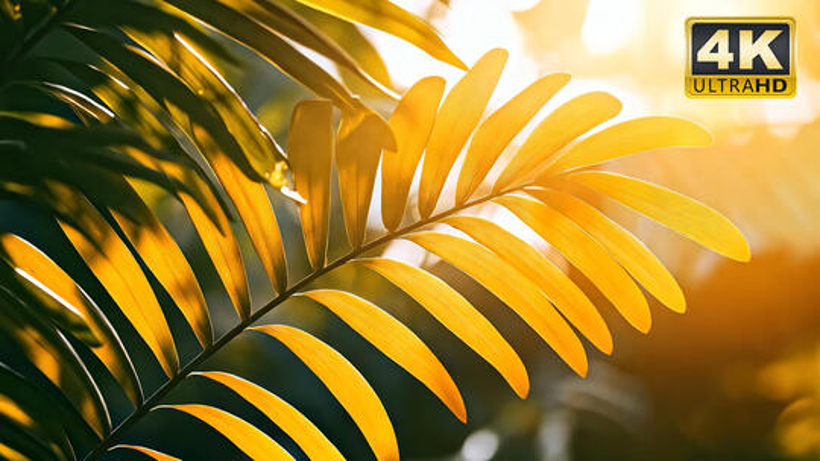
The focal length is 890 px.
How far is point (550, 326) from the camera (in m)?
0.48
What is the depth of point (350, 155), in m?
0.45
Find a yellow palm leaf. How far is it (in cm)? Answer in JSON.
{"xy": [123, 281], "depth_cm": 45.0}
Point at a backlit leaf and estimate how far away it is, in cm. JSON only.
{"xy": [509, 291], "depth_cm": 47.5}
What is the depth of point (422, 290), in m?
0.48
